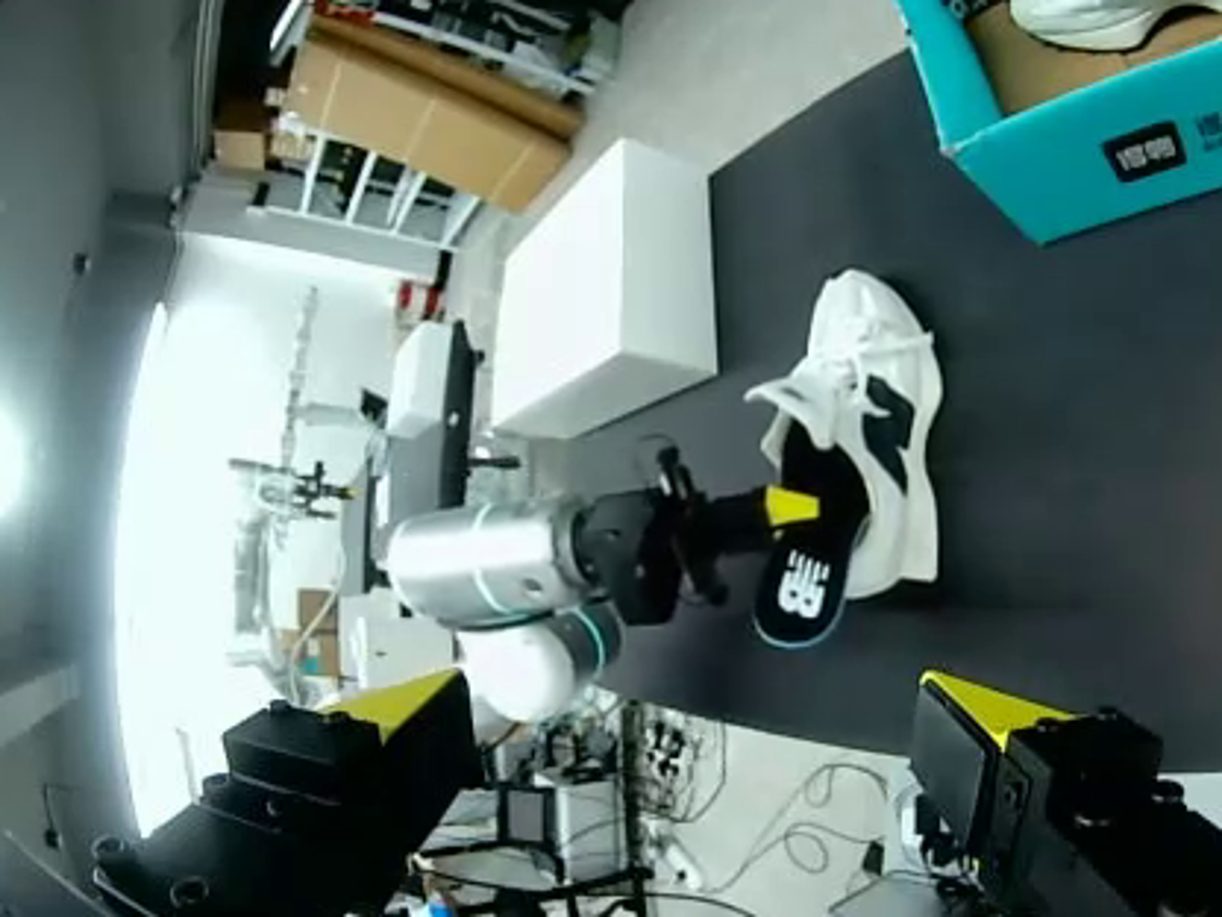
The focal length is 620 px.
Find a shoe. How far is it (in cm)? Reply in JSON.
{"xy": [859, 401], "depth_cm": 47.7}
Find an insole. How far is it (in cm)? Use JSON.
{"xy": [806, 571], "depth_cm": 44.4}
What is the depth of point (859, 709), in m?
0.526
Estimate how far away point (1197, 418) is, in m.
0.326
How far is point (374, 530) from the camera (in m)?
2.450
